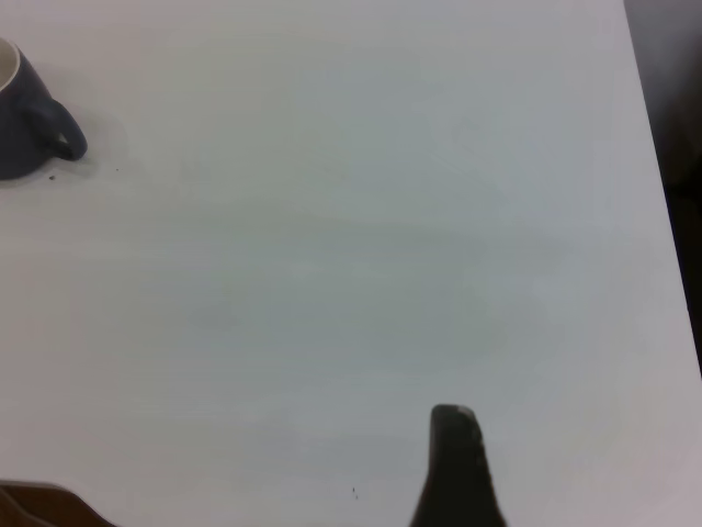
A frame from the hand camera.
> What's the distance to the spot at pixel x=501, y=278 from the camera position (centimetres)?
The camera is 52.9 cm from the spot at pixel x=501, y=278.
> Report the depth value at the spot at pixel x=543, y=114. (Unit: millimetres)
Estimated at 612 mm.
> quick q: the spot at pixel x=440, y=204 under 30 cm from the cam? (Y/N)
N.
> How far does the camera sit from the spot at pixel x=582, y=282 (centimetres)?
The depth is 52.9 cm.
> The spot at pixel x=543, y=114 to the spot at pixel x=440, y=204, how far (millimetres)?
Best guess: 142 mm.
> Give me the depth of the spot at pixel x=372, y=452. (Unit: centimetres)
Roughly 45.9 cm from the viewpoint.
